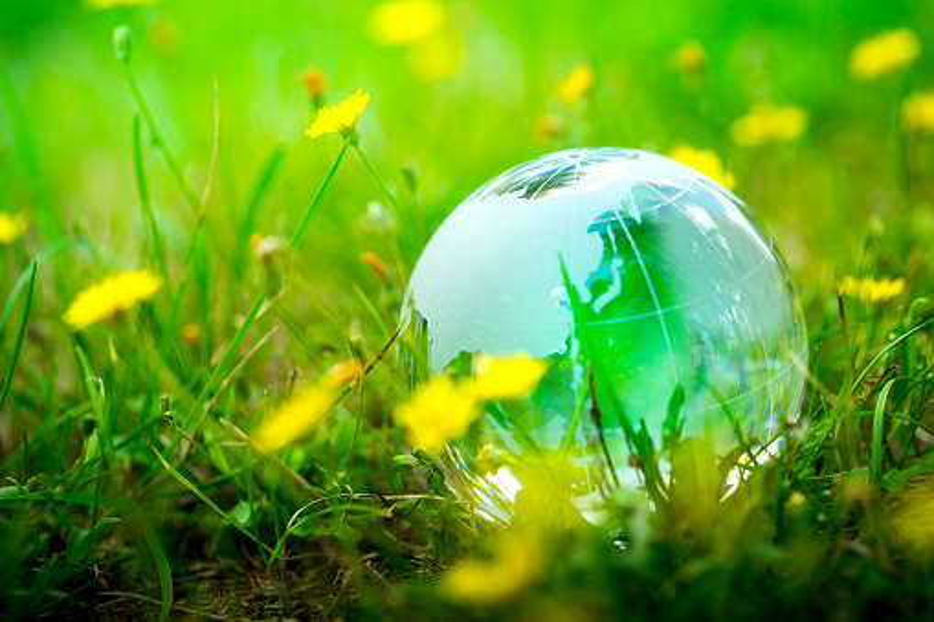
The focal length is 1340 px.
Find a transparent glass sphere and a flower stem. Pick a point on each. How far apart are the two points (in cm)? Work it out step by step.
Transparent glass sphere: pixel (637, 314), depth ≈ 24.6 cm
Flower stem: pixel (316, 200), depth ≈ 28.5 cm
Difference across the image ≈ 6.8 cm
Depth difference = 28.5 - 24.6 = 3.9 cm
Straight-line distance = √(difference across the image² + depth difference²) = √(6.8² + 3.9²) = 7.8 cm
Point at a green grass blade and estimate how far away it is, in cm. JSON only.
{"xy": [147, 200], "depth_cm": 31.8}
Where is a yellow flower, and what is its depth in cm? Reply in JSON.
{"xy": [111, 298], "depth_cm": 26.2}
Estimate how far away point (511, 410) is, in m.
0.248
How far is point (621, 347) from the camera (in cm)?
24.7
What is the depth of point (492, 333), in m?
0.248
